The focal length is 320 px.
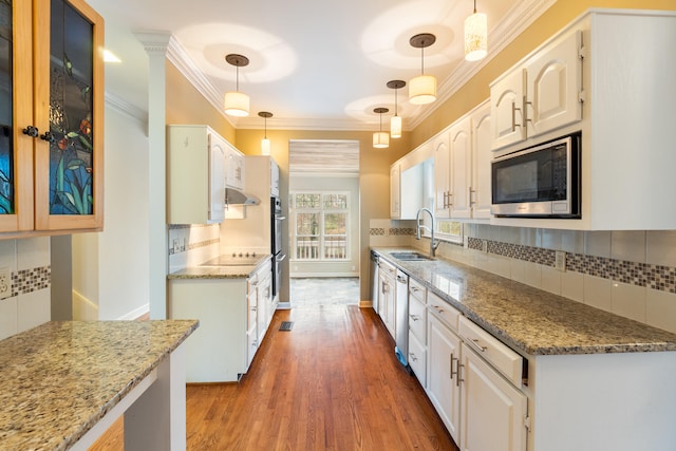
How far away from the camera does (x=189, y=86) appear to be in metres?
3.07

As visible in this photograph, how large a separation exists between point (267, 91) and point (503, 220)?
289cm

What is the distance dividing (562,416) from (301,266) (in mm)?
6695

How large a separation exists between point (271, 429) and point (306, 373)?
748mm

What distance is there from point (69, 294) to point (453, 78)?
13.7 feet

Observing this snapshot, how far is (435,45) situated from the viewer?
262cm

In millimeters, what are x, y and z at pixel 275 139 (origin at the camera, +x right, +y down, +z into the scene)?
(-919, -1252, 4656)

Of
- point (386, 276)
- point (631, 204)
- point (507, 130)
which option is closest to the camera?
point (631, 204)

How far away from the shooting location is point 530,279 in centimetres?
209

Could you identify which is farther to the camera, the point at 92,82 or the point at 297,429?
the point at 297,429

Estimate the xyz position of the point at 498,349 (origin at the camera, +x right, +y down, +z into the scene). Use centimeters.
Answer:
(68, 52, 135)

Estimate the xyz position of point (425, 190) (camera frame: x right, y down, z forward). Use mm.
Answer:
(1136, -454, 4148)

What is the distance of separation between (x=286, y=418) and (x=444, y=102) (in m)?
3.40

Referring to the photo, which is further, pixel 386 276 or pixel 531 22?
pixel 386 276

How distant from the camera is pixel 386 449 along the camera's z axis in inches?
75.7

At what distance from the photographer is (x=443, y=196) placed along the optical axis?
282cm

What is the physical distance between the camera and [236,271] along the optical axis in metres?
2.74

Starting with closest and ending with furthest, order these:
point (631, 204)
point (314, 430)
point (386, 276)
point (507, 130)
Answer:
point (631, 204), point (507, 130), point (314, 430), point (386, 276)

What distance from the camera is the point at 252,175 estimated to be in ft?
13.2

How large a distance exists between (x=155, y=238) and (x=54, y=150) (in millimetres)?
1605

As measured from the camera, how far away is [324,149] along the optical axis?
17.9 ft

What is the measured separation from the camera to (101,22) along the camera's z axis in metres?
1.38

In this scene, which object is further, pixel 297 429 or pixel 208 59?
pixel 208 59
